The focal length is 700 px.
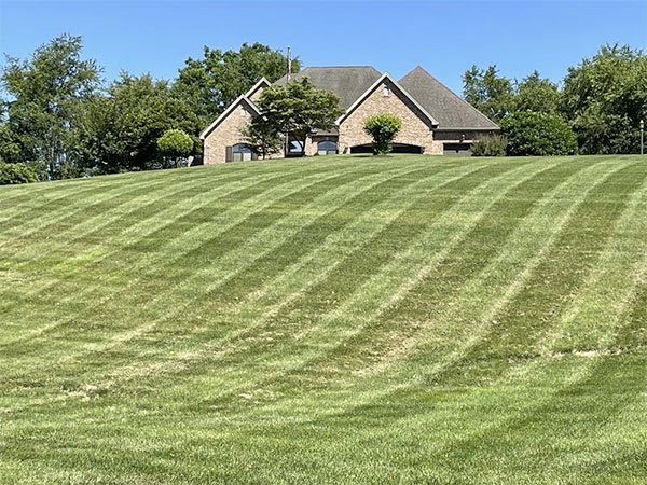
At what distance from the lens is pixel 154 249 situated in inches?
739

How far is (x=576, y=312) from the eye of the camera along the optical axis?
1305 cm

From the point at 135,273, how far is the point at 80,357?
5234 millimetres

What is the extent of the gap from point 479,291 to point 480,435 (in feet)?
25.1

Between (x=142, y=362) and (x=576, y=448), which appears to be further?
(x=142, y=362)

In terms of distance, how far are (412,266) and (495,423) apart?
8552 mm

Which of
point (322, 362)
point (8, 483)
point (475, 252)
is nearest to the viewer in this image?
point (8, 483)

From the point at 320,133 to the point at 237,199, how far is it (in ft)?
92.3

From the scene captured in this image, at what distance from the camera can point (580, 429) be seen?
6.93 meters

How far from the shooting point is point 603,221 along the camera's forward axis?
17.7 metres

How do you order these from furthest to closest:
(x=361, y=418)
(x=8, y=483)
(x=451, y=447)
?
(x=361, y=418) > (x=451, y=447) > (x=8, y=483)

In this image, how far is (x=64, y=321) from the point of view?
47.1ft

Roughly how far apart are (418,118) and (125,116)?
23.5 m

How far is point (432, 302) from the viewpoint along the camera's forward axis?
14086 millimetres

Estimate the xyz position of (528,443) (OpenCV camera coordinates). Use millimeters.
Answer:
(1944, 1903, 6594)

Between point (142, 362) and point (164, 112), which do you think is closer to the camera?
point (142, 362)

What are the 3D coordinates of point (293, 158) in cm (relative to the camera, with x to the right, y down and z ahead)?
(-174, -491, 4094)

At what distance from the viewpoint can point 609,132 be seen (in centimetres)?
5941

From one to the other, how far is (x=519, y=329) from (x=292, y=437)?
6612 millimetres

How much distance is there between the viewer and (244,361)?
1167cm

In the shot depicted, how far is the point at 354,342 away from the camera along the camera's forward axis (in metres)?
12.5

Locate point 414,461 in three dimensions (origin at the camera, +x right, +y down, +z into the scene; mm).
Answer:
(802, 1931, 6133)

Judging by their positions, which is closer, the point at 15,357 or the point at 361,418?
the point at 361,418
